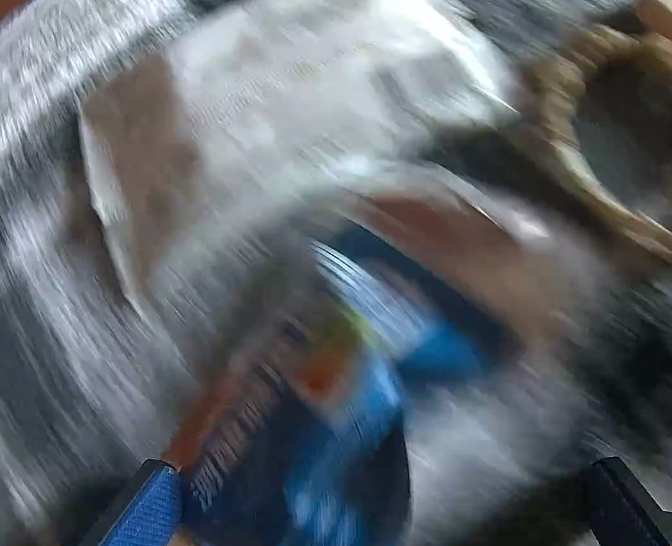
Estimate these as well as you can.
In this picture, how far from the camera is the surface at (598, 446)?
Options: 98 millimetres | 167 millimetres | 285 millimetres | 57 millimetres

98 millimetres

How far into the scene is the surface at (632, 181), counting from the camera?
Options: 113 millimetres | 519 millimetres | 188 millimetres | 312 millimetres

113 millimetres

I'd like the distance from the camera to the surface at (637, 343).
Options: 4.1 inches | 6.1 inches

4.1 inches

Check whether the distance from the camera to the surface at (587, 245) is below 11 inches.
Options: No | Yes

Yes

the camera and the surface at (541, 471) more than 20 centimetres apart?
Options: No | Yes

No

